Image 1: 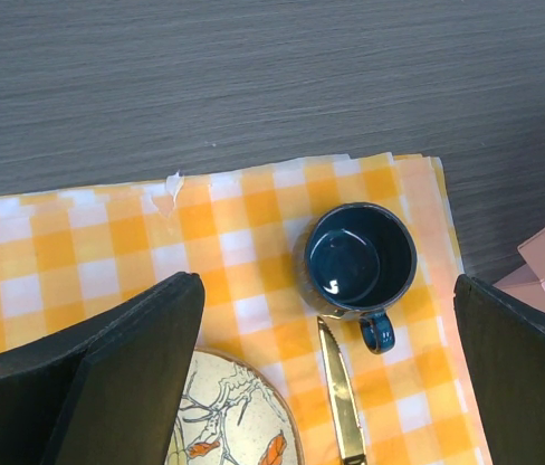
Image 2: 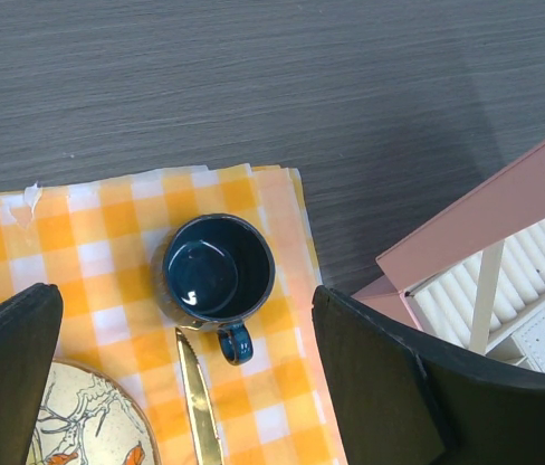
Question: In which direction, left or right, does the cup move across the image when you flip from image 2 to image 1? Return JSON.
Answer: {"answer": "right"}

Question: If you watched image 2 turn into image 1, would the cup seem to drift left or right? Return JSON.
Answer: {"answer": "right"}

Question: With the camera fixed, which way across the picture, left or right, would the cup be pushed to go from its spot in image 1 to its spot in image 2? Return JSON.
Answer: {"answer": "left"}

